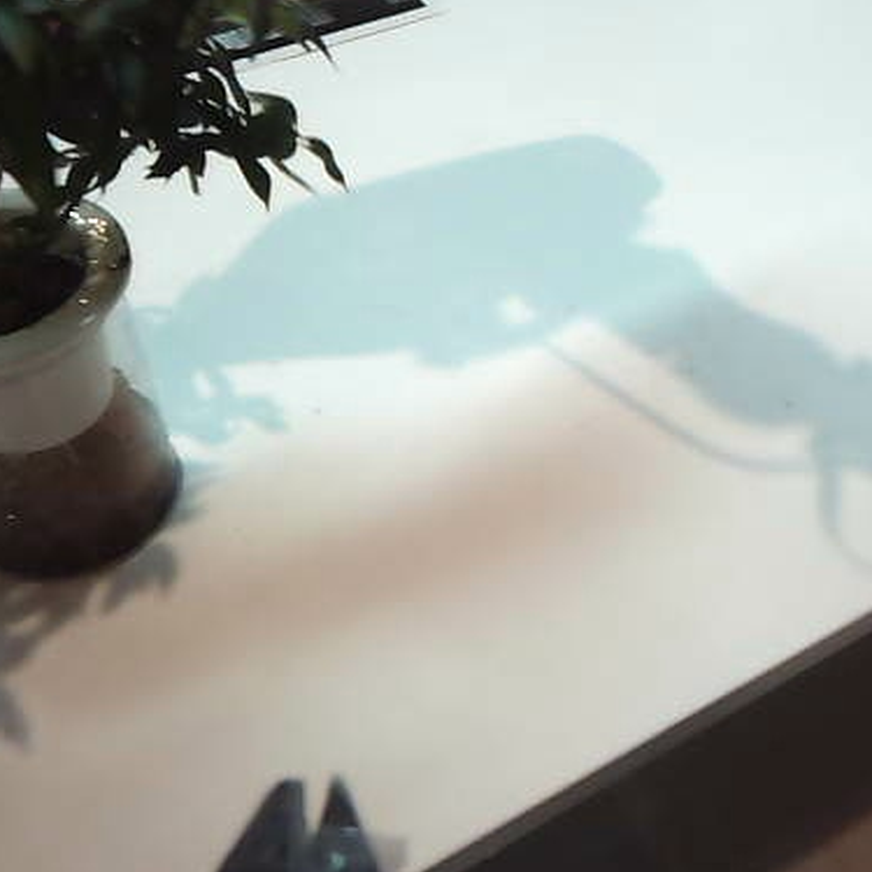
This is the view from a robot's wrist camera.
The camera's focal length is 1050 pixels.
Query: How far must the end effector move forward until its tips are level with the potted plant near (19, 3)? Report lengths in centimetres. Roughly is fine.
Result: 28 centimetres
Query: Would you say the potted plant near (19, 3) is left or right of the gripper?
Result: left
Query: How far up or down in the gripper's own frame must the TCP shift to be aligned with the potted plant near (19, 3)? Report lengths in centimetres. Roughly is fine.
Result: up 3 centimetres
